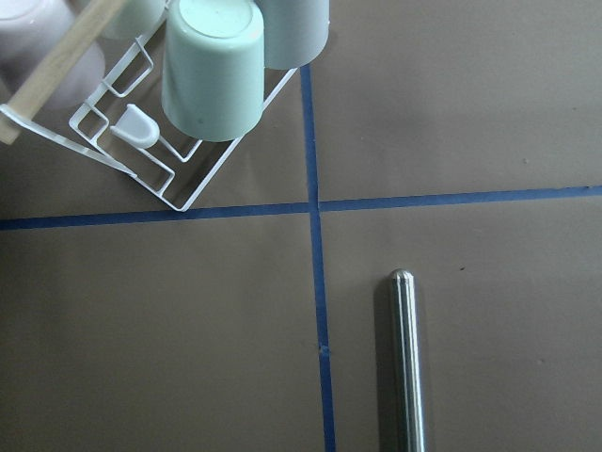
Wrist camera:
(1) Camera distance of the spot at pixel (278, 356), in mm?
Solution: I'd say 405 mm.
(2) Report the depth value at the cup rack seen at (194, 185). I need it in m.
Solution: Its depth is about 0.407 m.
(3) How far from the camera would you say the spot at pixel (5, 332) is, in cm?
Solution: Roughly 39.9 cm from the viewpoint.
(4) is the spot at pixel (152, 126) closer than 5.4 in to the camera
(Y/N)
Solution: N
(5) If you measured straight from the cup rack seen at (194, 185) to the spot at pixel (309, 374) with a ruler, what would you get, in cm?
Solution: ~20.6 cm
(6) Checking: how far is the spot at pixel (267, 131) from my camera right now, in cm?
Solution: I'd say 41.2 cm.
